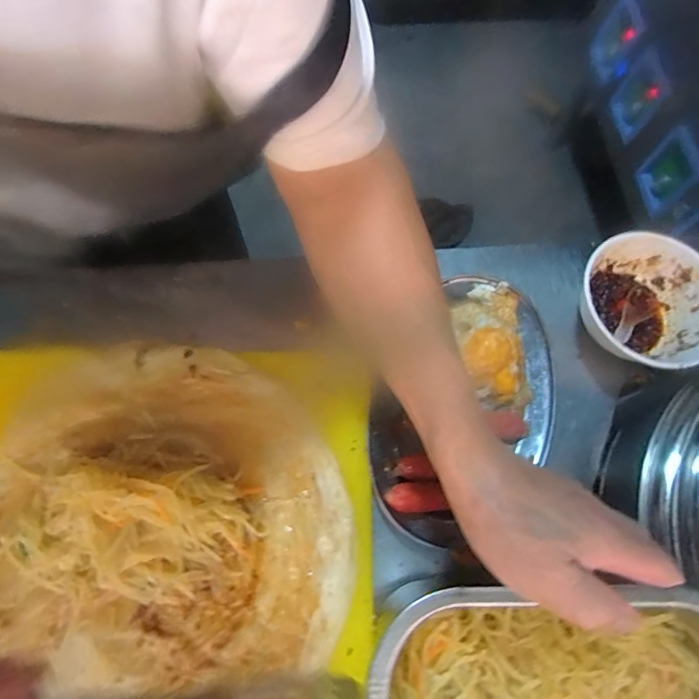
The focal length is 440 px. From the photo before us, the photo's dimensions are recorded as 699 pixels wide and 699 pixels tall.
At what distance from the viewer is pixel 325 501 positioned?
36.4 centimetres

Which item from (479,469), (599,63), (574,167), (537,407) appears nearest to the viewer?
(479,469)

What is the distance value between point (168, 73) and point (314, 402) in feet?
0.848

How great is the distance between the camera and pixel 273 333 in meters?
0.431

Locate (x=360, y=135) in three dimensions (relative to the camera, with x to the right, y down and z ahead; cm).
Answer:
(0.7, -13.2, 26.9)

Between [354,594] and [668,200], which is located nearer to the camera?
[354,594]

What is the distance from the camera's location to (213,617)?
0.335 m

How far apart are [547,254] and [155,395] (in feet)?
1.313

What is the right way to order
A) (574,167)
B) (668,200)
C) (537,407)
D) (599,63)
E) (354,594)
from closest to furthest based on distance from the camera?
(354,594) → (537,407) → (668,200) → (599,63) → (574,167)

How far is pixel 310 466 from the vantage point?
0.372 meters

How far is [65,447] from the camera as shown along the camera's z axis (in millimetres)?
357

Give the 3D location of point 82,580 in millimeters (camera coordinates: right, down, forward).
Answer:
(-199, 172, 334)

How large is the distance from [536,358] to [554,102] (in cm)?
133.9

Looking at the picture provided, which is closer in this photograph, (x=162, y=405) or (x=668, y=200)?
(x=162, y=405)

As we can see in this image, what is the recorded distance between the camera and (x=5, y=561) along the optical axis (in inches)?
13.09

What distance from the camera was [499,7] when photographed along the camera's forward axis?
1.569 meters

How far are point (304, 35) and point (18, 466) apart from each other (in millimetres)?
380

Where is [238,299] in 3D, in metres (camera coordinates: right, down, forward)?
(-0.108, -0.049, 0.430)

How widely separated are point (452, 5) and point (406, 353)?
1911 mm

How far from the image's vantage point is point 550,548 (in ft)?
0.766

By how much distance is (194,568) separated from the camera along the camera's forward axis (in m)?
0.337

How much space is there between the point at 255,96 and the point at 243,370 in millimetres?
220

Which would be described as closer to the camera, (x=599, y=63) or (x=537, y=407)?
(x=537, y=407)
